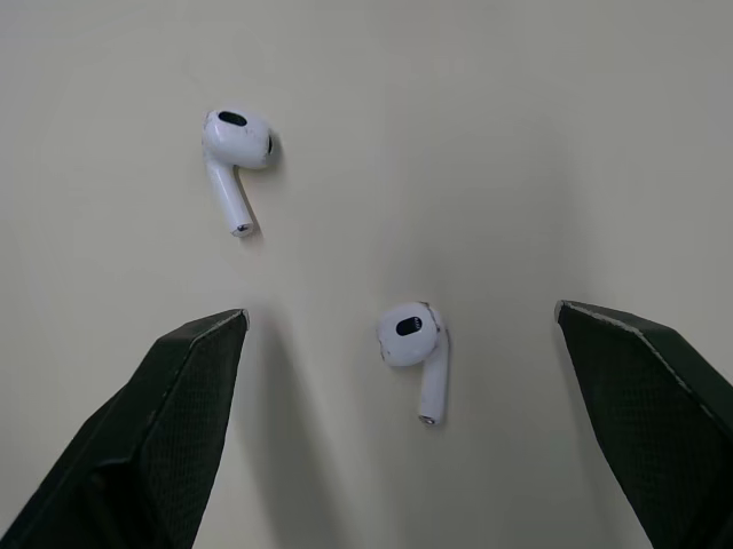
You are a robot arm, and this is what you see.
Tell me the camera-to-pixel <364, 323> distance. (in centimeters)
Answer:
11.8
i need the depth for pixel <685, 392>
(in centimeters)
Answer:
6.2
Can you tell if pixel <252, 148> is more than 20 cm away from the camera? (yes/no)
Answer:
no
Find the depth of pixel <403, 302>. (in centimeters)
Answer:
11.7
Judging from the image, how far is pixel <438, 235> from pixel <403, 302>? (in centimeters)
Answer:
2.0
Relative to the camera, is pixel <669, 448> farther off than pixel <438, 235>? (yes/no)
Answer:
no
